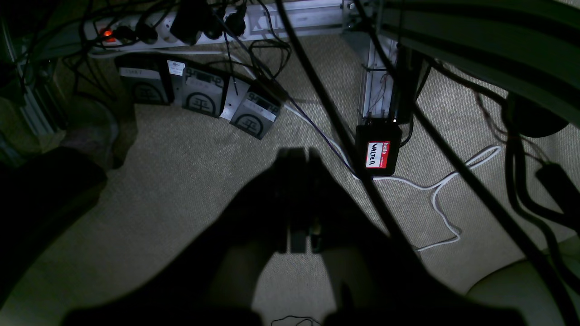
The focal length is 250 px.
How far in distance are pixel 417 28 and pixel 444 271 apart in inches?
38.38

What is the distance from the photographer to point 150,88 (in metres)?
0.538

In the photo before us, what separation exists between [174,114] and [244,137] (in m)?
0.177

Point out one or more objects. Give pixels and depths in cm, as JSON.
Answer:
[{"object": "red label", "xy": [378, 151], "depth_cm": 58.2}, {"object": "power strip", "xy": [136, 27], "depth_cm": 42.4}]

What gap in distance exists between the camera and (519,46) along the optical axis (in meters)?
0.164

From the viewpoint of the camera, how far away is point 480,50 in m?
0.197

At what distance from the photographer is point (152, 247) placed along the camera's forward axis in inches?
34.57

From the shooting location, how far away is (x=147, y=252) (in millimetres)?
896

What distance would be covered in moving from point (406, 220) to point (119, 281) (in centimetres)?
115.3

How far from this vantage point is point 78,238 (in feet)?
2.864

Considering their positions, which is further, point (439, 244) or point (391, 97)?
point (439, 244)

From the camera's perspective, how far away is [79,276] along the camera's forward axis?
1003mm

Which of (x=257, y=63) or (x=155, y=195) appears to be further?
(x=155, y=195)

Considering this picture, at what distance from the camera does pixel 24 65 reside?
1.579 feet

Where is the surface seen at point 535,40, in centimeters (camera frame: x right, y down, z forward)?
(15.2, -7.9, 15.2)

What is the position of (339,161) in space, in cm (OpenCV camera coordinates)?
(12.1, -1.0, 66.9)

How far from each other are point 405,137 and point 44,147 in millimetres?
958

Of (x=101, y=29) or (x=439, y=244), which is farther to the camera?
(x=439, y=244)
